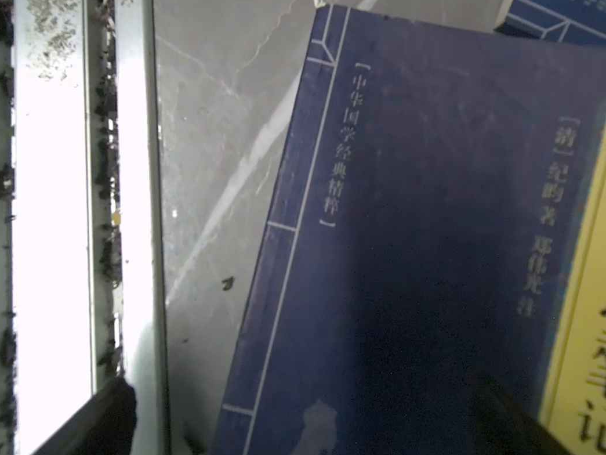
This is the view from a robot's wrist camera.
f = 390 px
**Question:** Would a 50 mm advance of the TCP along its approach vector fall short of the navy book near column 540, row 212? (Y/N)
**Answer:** N

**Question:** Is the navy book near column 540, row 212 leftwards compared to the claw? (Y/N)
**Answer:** N

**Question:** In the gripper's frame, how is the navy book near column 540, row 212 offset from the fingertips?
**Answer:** 68 mm to the right, 30 mm up, 30 mm forward

